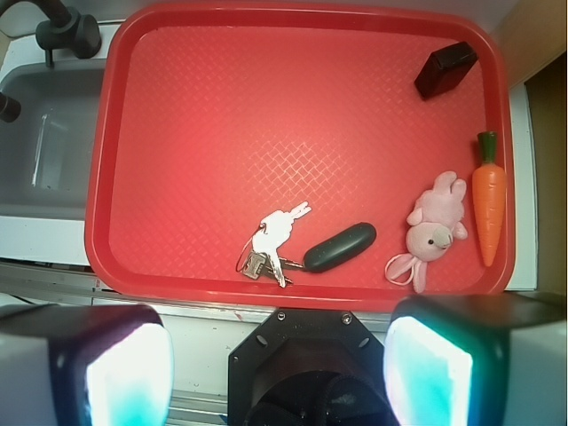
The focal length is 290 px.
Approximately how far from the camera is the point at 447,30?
0.296 metres

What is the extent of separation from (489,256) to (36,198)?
1.525ft

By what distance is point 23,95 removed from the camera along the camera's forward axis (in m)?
0.311

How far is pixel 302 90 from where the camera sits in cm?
30.0

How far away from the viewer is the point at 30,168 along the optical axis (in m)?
0.304

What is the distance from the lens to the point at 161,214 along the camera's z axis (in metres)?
0.290

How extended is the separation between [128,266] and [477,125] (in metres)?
0.386

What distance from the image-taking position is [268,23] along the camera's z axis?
0.304 meters

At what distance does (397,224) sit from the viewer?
0.925ft

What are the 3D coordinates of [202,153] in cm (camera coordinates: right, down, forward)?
(-6.8, -6.5, 29.5)

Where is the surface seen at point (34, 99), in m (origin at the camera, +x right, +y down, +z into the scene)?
(-0.270, -0.135, 0.311)

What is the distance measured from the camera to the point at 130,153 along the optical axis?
0.297 meters

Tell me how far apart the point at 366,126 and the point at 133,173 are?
0.242 metres

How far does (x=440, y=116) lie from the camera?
11.54 inches

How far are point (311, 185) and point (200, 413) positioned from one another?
0.812ft

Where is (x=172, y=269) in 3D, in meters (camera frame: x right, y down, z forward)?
(-0.095, 0.051, 0.285)

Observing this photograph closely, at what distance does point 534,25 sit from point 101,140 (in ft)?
1.417

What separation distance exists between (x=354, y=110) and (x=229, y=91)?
0.130 meters
